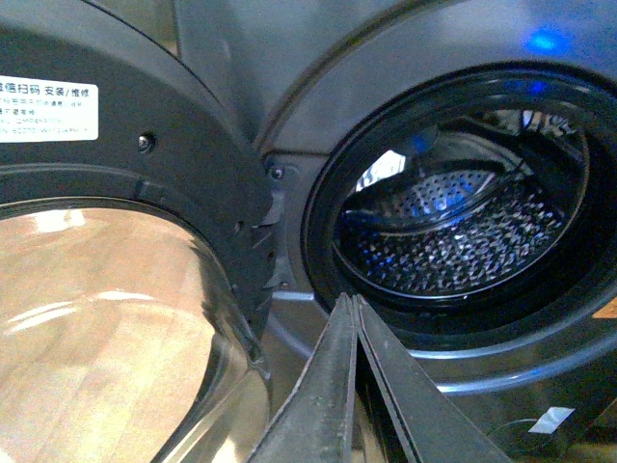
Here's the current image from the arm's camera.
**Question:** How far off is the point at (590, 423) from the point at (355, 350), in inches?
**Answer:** 28.7 in

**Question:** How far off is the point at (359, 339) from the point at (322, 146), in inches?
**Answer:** 11.0 in

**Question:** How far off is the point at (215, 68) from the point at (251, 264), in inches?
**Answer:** 6.7 in

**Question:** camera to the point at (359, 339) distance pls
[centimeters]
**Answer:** 8.2 cm

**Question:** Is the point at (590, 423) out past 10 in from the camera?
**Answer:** yes

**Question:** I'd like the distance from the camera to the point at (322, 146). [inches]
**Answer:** 13.5 in

